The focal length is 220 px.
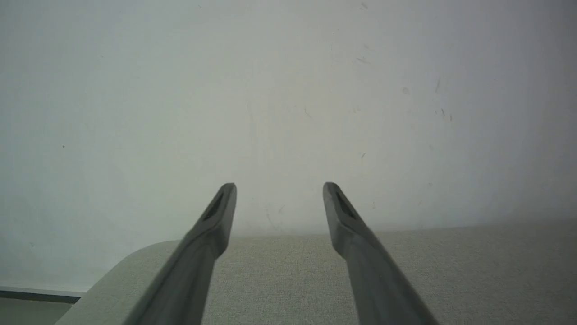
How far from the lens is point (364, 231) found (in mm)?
76

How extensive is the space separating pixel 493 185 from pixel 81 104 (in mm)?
962

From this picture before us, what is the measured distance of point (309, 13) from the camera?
40.3 centimetres

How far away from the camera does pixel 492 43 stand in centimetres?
40.3

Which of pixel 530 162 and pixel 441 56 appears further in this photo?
pixel 530 162

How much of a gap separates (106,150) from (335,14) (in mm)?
581

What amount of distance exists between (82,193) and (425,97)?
2.785 ft

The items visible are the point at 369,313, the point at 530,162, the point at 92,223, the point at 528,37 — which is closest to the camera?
the point at 369,313

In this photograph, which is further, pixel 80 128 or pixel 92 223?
pixel 92 223

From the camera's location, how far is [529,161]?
1.573 ft

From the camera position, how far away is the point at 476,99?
1.444ft

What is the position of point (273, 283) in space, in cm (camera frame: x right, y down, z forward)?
(-2.0, 18.2, 31.1)

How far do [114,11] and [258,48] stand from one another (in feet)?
0.957

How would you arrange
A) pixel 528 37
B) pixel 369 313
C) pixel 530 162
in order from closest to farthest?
1. pixel 369 313
2. pixel 528 37
3. pixel 530 162

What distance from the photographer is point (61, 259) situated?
2.097 ft

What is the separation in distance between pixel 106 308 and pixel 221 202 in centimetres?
38.2

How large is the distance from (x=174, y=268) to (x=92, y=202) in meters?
0.700

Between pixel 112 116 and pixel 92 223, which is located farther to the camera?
pixel 92 223

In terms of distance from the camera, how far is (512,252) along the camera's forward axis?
11.19 inches

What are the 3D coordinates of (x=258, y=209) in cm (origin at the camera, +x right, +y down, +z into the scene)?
(-7.4, 13.4, 55.5)

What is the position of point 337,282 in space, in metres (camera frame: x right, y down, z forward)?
(0.067, 0.170, 0.294)

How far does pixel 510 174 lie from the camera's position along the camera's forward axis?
1.613ft

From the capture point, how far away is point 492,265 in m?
0.271
